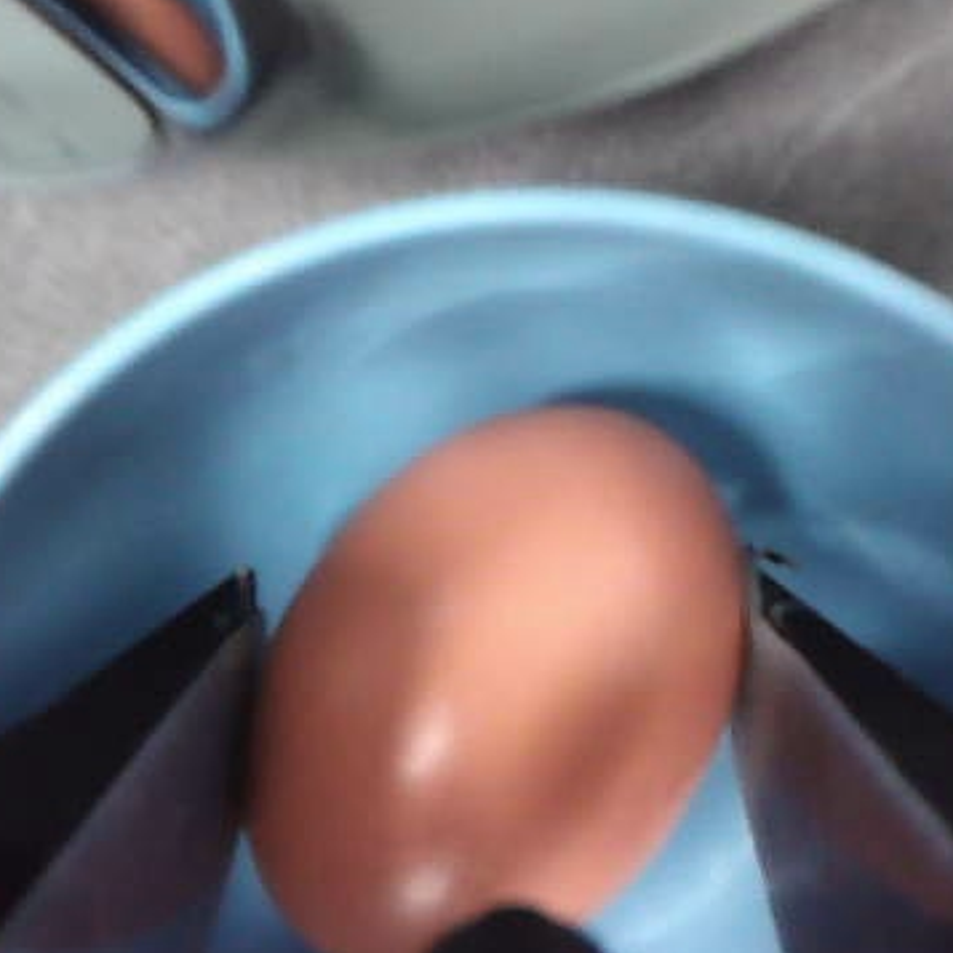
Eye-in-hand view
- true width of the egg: 4.0 centimeters
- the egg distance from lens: 10.2 centimeters
